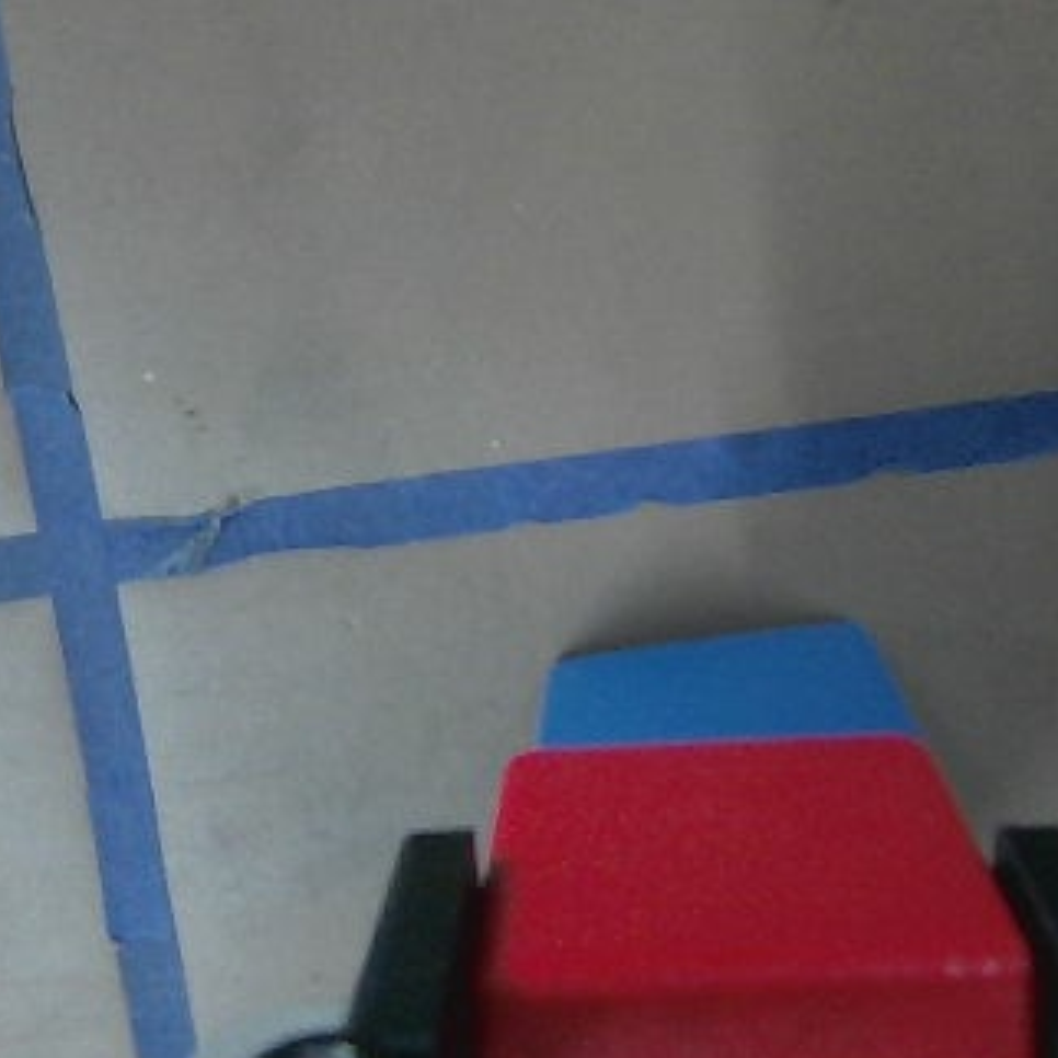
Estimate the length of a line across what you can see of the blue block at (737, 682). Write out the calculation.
Real size ≈ 4.9 cm
Edge pixels: (548, 690), (893, 677)
Apparent size = √((893 - 548)² + (690 - 677)²) = 345 px
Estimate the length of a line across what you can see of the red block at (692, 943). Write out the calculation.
Real size ≈ 4.7 cm
Edge pixels: (487, 943), (1020, 943)
Apparent size = 1020 - 487 = 533 px
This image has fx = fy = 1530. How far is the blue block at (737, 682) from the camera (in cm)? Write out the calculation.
Depth = focal length × real size / apparent size = 1530 × 4.9 / 345 = 21.7 cm
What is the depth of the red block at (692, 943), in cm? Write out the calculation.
Depth = focal length × real size / apparent size = 1530 × 4.7 / 533 = 13.5 cm
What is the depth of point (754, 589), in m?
0.230
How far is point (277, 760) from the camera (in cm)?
23.4
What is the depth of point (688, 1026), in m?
0.130
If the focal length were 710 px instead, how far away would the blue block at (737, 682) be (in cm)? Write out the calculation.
Depth = focal length × real size / apparent size = 710 × 4.9 / 345 = 10.1 cm
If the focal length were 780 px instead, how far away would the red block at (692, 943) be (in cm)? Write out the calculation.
Depth = focal length × real size / apparent size = 780 × 4.7 / 533 = 6.9 cm
